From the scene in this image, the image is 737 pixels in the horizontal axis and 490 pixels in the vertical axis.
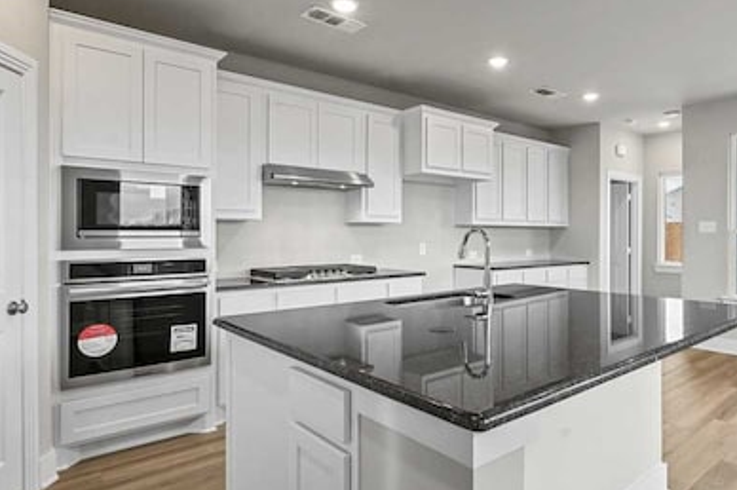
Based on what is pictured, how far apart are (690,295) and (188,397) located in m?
4.82

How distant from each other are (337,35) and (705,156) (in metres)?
3.96

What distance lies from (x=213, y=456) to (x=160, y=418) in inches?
17.1

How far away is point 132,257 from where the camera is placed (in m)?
3.17

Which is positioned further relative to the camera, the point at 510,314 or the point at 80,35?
the point at 80,35

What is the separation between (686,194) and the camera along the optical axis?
204 inches

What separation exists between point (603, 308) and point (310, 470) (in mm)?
1308

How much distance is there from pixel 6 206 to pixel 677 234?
7.23 m

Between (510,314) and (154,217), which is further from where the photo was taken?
(154,217)

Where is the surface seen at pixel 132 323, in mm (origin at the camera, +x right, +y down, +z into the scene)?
(-1279, 435, 3196)

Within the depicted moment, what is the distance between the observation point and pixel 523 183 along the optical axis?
5986mm

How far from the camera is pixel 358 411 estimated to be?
4.72ft

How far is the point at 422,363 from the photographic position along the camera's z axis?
54.1 inches

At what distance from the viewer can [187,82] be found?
3445 mm

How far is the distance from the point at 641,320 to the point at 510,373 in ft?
2.96

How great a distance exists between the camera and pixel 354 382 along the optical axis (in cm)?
134

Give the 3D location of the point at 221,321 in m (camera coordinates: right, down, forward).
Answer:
(-0.53, 0.29, 2.09)

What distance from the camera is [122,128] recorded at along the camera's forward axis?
3.21 meters

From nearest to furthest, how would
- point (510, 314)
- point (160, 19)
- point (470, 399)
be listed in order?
point (470, 399)
point (510, 314)
point (160, 19)

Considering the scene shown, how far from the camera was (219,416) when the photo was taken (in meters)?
3.60

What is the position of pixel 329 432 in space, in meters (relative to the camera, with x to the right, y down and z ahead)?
(-0.10, 0.52, 1.53)

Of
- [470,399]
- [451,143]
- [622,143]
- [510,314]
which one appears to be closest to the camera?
[470,399]

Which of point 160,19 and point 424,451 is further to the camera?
point 160,19
